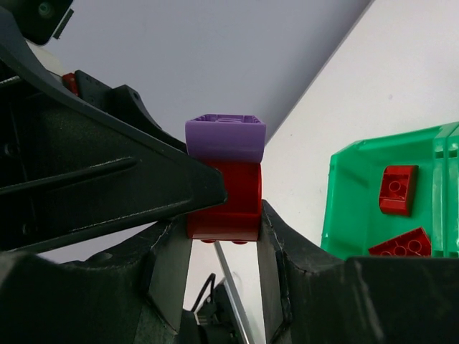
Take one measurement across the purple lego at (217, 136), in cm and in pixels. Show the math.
True size ≈ 3.1 cm
Edge pixels: (186, 135), (265, 140)
Size in the image = √((265 − 186)² + (140 − 135)²) = 79 px
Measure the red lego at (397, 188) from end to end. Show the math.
True size ≈ 5.8 cm
Edge pixels: (394, 214), (401, 165)
Size in the image = √((401 − 394)² + (214 − 165)²) = 49 px
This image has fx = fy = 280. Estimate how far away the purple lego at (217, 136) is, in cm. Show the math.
Distance from the camera = focal length × true size ÷ size in the image = 280 × 3.1 ÷ 79 = 11.0 cm
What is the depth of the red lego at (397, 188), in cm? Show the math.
Distance from the camera = focal length × true size ÷ size in the image = 280 × 5.8 ÷ 49 = 33.1 cm
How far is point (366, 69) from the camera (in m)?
0.441
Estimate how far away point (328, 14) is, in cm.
51.3
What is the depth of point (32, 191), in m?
0.104
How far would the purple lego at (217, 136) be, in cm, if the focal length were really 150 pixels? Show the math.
Distance from the camera = focal length × true size ÷ size in the image = 150 × 3.1 ÷ 79 = 5.9 cm
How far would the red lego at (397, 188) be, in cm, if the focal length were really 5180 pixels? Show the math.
Distance from the camera = focal length × true size ÷ size in the image = 5180 × 5.8 ÷ 49 = 613.1 cm
